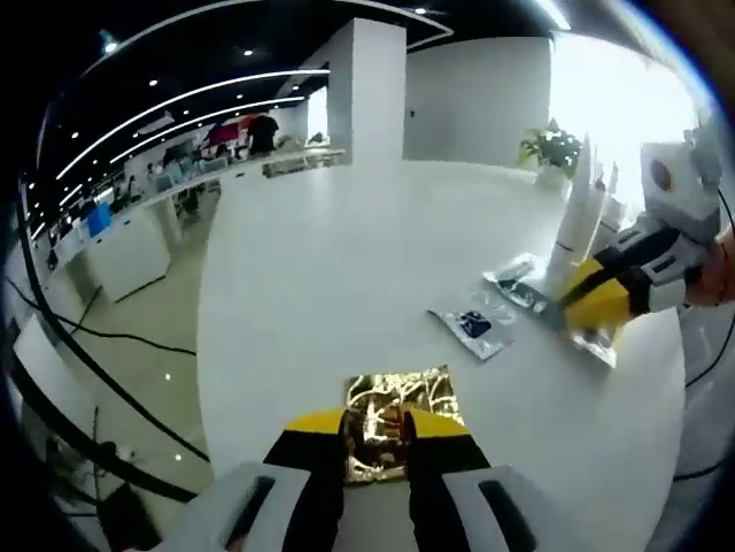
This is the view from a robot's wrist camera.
1. Is the white table @ (332, 266) less than 18 cm away from where the picture was taken?
Nope
2. How far is the spot at (366, 399) from me, looking through this camera? Use centimeters.
About 13 cm
3. Estimate, in the real 3D scene, the distance from the gold foil sachet @ (395, 419) to the spot at (534, 117). Use centimeters.
About 271 cm
4. is the gold foil sachet @ (395, 419) further away than 6.5 cm from cam
Yep
